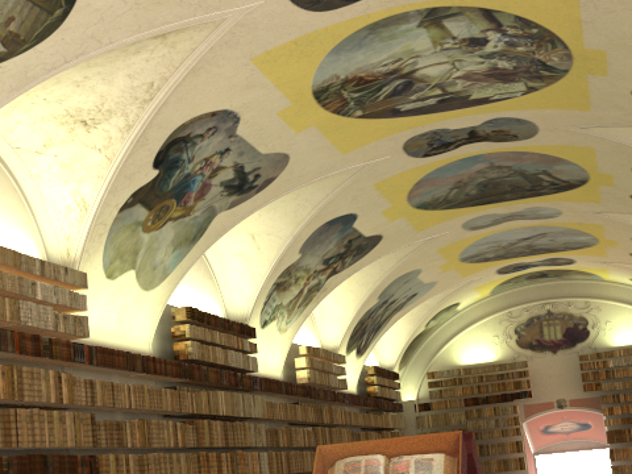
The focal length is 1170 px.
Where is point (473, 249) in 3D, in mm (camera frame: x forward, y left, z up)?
(32026, -4274, -351)

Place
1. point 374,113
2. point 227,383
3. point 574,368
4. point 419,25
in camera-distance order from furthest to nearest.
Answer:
point 574,368 → point 227,383 → point 374,113 → point 419,25

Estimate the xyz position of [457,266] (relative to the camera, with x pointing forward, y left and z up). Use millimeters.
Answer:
(33622, -4041, -858)

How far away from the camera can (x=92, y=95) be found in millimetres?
14987

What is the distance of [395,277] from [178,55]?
17169 millimetres

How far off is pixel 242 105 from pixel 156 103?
5.94 feet

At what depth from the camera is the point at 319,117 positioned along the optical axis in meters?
18.4

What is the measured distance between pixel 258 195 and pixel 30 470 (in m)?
7.67

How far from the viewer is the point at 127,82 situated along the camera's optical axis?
1489cm

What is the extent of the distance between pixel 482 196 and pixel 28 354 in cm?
1425

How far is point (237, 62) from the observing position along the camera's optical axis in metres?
15.4

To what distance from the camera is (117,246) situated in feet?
56.9

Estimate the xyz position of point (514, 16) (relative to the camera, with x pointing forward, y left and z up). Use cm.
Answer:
(1557, -259, 288)

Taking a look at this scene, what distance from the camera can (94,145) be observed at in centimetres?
1569

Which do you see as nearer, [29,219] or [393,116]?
[29,219]

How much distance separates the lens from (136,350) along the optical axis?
18948mm

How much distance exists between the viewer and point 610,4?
14.7m

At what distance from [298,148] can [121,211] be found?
3.66 m

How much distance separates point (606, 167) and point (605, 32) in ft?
26.3

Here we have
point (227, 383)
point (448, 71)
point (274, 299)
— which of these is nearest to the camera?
point (448, 71)

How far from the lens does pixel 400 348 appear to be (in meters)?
38.7

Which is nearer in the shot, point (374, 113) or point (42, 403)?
point (42, 403)
